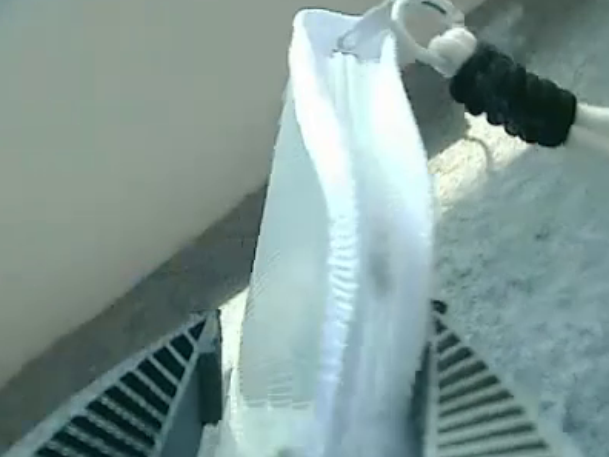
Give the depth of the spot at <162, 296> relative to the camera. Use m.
About 0.523 meters
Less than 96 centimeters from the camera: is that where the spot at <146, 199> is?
Yes
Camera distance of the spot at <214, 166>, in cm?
About 50.2 centimeters
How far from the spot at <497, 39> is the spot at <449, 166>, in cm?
About 12.0 centimeters
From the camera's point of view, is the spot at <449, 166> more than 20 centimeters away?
Yes
